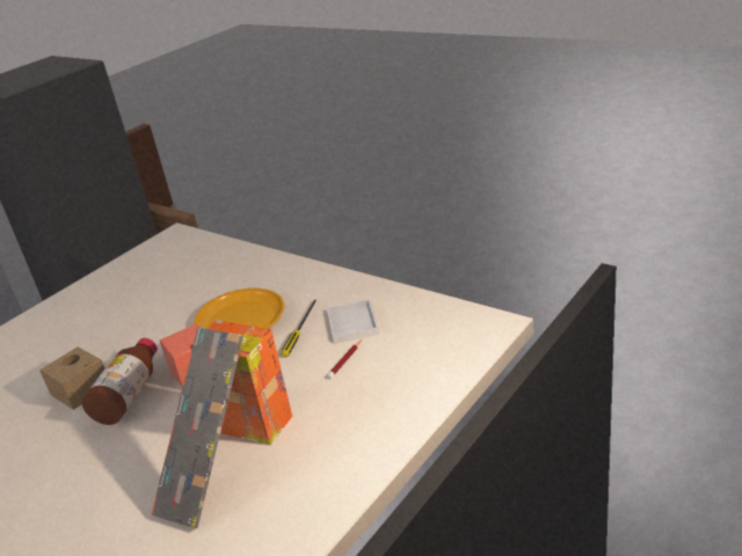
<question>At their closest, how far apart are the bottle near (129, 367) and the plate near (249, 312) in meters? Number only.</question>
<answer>0.065</answer>
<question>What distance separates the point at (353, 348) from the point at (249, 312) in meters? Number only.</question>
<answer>0.212</answer>
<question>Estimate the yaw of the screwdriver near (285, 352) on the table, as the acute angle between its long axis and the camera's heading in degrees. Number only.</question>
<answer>20</answer>
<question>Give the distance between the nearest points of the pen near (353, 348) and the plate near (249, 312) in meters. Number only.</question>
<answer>0.135</answer>
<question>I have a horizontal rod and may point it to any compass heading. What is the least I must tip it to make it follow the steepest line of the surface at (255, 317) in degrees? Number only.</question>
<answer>0</answer>
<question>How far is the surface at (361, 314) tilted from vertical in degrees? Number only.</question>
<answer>90</answer>
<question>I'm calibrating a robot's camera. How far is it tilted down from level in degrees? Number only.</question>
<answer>31</answer>
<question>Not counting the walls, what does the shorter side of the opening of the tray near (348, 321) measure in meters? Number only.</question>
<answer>0.061</answer>
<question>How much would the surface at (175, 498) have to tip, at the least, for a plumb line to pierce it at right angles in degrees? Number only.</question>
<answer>45</answer>
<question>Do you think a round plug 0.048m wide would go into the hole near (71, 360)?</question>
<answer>No</answer>
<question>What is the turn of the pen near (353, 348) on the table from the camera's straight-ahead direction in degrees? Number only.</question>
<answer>34</answer>
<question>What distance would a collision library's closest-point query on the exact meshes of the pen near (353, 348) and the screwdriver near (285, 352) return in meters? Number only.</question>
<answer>0.076</answer>
